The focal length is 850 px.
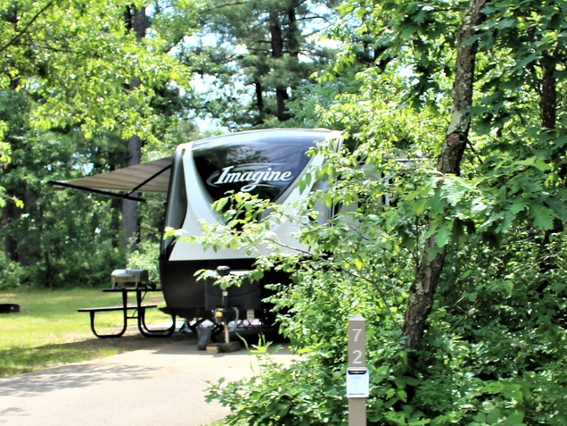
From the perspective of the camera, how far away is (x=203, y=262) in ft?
40.2

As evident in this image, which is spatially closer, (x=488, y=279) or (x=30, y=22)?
(x=488, y=279)

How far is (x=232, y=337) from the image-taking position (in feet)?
43.2

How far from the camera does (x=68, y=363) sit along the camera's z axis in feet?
36.8

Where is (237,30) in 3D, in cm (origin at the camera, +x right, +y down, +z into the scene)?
(-205, -812, 3816)

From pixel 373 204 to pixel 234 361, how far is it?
5.41 m

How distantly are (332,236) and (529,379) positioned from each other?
61.9 inches

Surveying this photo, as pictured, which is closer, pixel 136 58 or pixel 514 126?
pixel 514 126

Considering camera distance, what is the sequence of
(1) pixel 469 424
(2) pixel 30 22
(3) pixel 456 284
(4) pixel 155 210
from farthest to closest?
1. (4) pixel 155 210
2. (2) pixel 30 22
3. (3) pixel 456 284
4. (1) pixel 469 424

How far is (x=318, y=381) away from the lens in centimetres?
579

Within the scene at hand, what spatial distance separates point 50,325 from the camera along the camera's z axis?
56.8ft

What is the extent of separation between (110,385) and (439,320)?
4.41 meters

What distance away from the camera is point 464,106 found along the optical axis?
5.76m

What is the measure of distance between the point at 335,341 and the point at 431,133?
260 cm

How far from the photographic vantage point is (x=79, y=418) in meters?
7.51

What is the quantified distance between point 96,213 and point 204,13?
12.3 m

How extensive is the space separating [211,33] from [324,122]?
1101 inches

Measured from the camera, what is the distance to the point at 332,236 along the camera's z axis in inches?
227

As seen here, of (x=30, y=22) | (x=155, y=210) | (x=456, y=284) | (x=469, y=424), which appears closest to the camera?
(x=469, y=424)

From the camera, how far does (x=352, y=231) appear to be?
5896 mm

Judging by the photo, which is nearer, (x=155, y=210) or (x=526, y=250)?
(x=526, y=250)

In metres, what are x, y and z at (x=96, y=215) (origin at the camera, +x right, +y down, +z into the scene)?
(-9.80, 0.14, 44.52)

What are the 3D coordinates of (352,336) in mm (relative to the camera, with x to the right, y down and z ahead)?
(371, 661, 4606)
